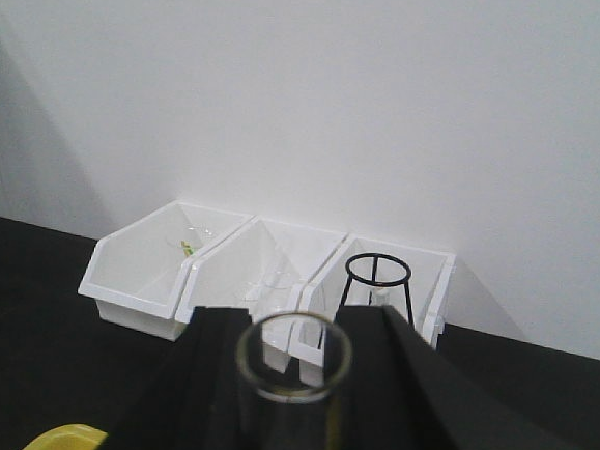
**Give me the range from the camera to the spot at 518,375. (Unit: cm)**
Approximately 66.5 centimetres

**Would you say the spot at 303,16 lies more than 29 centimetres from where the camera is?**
Yes

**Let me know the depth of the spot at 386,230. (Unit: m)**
Approximately 0.759 metres

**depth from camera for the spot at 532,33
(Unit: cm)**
Approximately 60.0 centimetres

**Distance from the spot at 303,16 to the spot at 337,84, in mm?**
Approximately 103 millimetres

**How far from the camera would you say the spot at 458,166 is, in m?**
Approximately 0.685 metres

